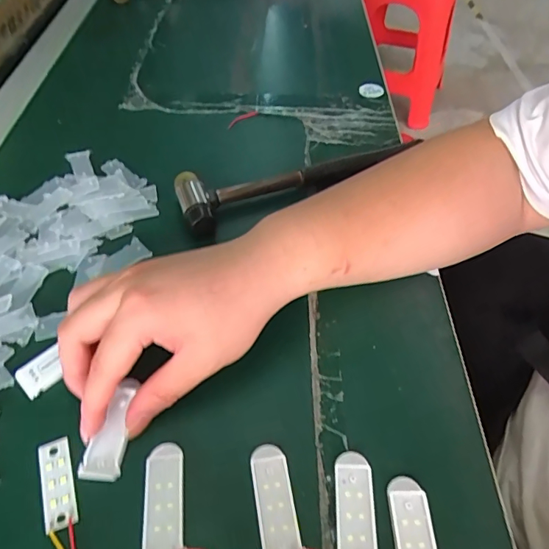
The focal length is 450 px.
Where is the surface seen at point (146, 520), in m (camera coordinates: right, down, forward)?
(-0.066, 0.128, 0.238)

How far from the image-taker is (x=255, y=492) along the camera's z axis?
9.75 inches

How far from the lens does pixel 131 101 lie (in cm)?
48.4

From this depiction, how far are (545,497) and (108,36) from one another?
0.711 metres

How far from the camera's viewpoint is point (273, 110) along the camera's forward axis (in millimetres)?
474

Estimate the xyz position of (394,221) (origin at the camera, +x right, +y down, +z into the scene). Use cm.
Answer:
(7.9, -3.5, 29.5)

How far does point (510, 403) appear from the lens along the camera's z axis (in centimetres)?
36.9

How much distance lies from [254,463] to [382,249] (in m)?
0.152

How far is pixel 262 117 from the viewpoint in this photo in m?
0.471

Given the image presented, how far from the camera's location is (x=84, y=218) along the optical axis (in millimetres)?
361

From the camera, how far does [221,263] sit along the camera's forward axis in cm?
26.6

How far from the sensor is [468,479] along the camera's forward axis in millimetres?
258

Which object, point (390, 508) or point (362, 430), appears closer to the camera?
point (390, 508)

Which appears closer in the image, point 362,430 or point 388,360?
point 362,430

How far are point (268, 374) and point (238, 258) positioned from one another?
81 millimetres

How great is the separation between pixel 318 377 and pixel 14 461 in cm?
18.3

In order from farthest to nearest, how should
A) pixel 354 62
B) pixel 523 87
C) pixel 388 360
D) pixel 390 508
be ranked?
pixel 523 87, pixel 354 62, pixel 388 360, pixel 390 508

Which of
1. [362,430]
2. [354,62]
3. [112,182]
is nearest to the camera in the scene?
[362,430]

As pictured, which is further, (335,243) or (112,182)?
(112,182)

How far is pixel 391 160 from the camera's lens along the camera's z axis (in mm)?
348

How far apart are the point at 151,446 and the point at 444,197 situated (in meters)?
0.247

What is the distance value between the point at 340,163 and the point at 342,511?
281 millimetres

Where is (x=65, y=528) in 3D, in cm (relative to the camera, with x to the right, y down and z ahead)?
(-10.9, 13.2, 24.0)
